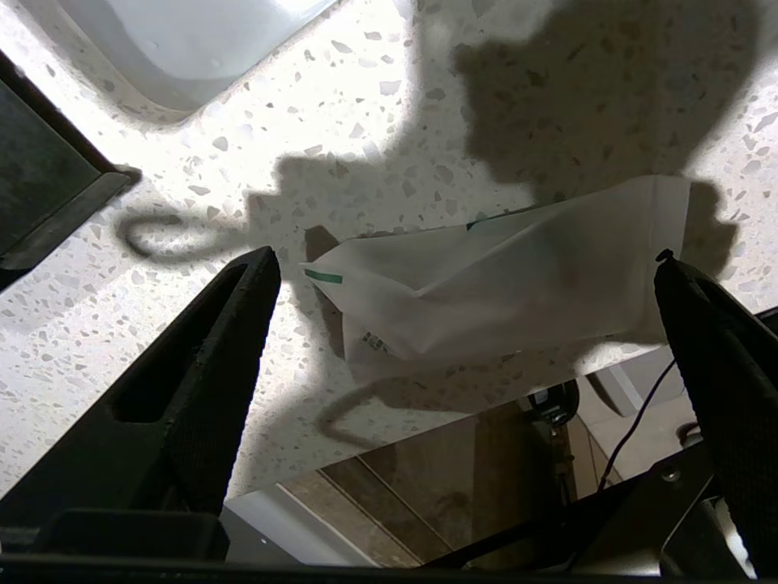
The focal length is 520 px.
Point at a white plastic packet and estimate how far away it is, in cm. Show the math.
Location: (523, 281)
Opposite edges: (343, 317), (681, 243)
Size in the image = √((681 − 343)² + (317 − 243)²) = 346 px
Physical size ≈ 9.3 cm
Depth = focal length × physical size / size in the image = 520 × 9.3 / 346 = 14.0 cm
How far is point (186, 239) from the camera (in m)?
0.157
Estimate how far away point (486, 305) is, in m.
0.141
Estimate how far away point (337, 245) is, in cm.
15.4
